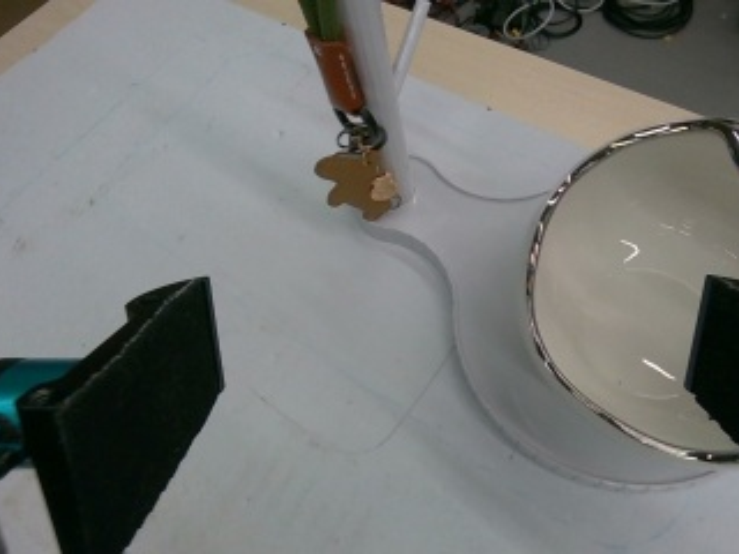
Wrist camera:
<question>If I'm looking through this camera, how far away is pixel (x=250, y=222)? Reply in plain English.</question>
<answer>Looking through the camera, pixel (x=250, y=222) is about 33.6 centimeters away.</answer>
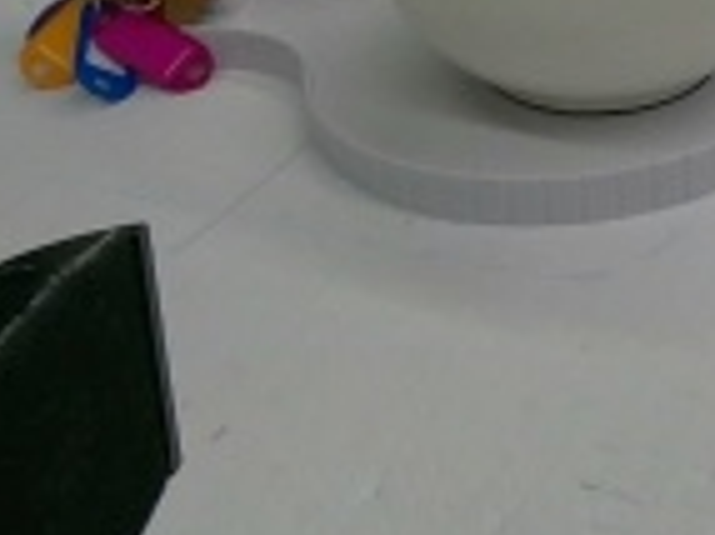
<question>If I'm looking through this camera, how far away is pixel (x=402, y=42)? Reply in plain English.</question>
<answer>Looking through the camera, pixel (x=402, y=42) is about 37.5 centimeters away.</answer>
